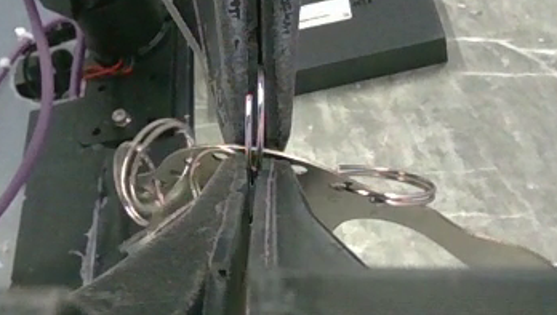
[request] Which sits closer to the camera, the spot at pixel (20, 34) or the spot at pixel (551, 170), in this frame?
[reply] The spot at pixel (551, 170)
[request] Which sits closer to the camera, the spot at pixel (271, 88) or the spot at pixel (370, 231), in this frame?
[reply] The spot at pixel (271, 88)
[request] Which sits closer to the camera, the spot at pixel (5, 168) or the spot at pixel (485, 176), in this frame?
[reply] The spot at pixel (485, 176)
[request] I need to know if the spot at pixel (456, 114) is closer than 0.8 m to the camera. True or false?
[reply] True
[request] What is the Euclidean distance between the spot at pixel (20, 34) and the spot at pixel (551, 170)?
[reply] 0.425 m
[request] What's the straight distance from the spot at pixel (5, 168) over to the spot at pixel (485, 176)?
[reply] 0.332 m
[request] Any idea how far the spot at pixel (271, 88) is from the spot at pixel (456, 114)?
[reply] 0.319 m
